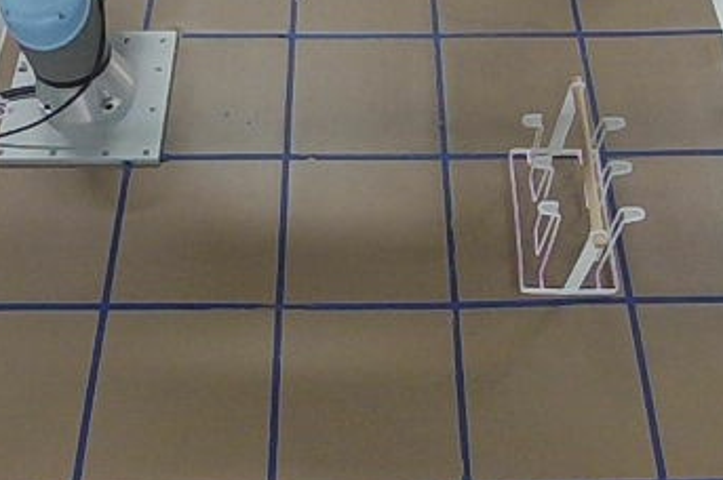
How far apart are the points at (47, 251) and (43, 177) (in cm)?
12.5
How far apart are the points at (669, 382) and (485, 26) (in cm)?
63.2
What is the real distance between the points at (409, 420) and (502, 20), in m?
0.687
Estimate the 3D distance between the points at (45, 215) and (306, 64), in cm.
46.5
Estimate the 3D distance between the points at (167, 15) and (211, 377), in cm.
63.6
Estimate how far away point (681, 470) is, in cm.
95.0
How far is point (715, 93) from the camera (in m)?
1.227
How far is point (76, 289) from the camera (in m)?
1.075
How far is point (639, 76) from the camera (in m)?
1.247
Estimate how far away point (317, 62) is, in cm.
127.0
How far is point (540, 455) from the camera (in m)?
0.960
